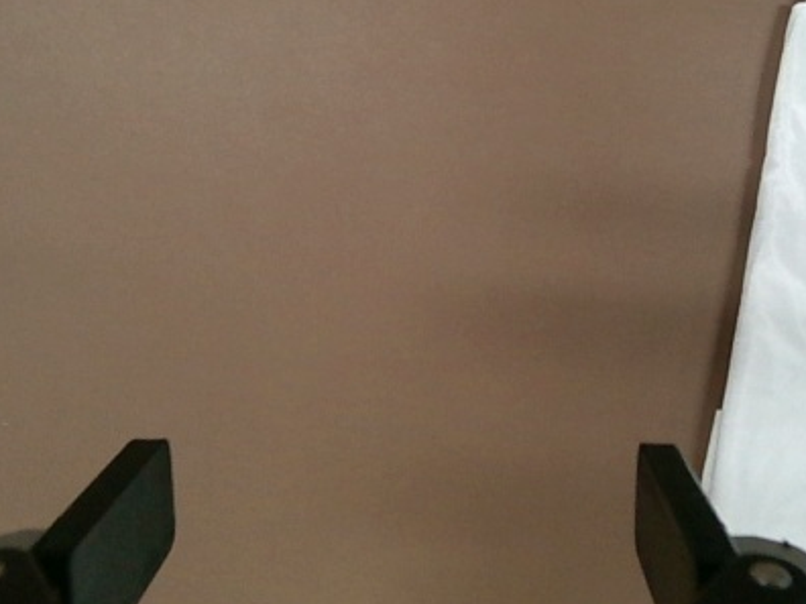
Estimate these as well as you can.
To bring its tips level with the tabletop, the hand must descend forty-two centimetres.
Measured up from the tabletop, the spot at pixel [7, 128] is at zero centimetres.
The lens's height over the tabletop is fifty-eight centimetres.
